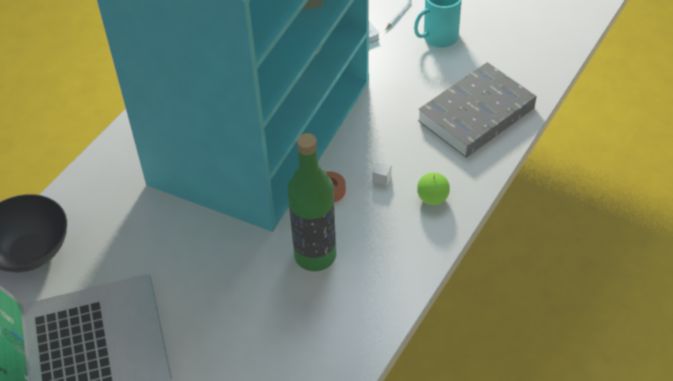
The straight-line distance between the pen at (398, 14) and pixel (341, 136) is 0.37 metres.
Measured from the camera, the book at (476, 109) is 2.02 metres away.
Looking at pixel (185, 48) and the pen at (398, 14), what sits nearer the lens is pixel (185, 48).
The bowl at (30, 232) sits 1.89 metres from the camera.
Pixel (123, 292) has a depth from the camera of 1.79 metres.
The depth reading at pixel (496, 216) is 2.77 metres.
